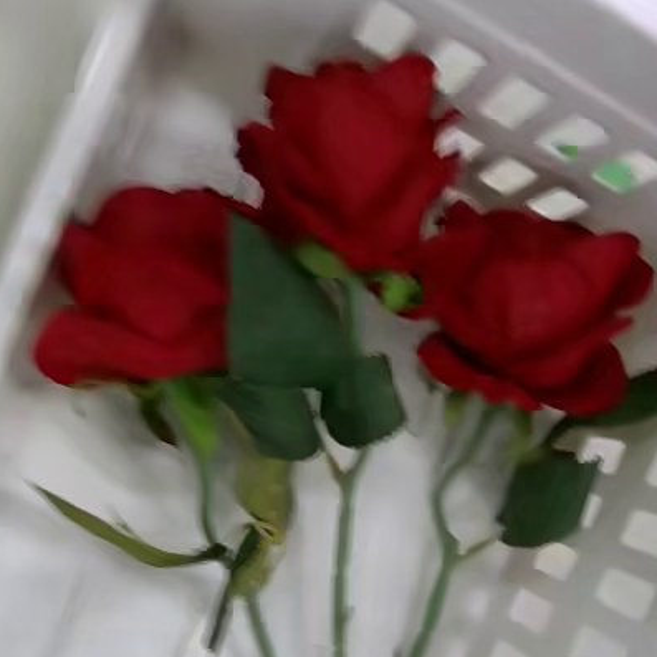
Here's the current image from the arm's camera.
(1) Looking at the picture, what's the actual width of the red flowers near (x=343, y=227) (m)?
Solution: ~0.061m
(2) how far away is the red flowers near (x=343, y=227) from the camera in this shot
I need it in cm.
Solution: ~20.2cm
